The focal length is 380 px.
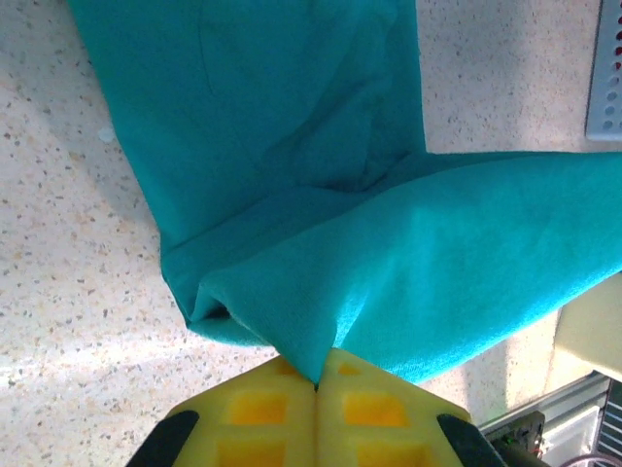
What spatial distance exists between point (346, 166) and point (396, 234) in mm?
132

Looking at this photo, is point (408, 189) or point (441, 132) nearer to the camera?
point (408, 189)

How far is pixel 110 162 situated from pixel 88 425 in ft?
0.48

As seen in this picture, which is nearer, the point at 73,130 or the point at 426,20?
the point at 73,130

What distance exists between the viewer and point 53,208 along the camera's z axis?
7.24 inches

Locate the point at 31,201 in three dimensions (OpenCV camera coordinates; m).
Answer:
(-0.134, -0.015, 0.179)

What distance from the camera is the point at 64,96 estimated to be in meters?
0.18

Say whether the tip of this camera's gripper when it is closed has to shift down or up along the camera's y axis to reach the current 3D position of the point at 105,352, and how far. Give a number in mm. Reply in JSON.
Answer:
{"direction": "down", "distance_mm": 32}

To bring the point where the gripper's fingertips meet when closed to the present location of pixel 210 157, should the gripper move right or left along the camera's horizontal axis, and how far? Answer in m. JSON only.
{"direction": "left", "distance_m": 0.057}

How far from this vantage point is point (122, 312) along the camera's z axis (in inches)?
8.23

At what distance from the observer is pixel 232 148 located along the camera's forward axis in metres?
0.21

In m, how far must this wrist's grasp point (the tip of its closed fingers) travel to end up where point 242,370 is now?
0.18

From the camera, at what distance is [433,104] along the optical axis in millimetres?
301

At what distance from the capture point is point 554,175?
0.464 feet

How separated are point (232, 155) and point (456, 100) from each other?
0.20 meters

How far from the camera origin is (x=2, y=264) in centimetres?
17.7

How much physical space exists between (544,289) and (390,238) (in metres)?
0.07

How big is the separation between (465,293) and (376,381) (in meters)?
0.08

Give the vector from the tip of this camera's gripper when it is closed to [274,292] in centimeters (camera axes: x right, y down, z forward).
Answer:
(-1.1, -1.9, 0.4)

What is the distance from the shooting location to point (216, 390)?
0.07 meters

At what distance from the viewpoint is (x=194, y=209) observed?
208mm

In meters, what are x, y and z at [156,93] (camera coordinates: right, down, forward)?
(-0.078, -0.070, 0.190)

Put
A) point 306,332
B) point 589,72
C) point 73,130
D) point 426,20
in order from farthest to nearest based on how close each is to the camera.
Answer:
point 589,72 → point 426,20 → point 73,130 → point 306,332

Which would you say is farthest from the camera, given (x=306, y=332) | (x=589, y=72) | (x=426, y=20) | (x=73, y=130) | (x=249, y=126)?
(x=589, y=72)

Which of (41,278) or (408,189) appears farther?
(41,278)

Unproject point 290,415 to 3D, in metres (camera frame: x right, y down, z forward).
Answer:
(-0.004, 0.031, 0.064)

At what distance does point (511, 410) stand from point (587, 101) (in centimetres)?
37.3
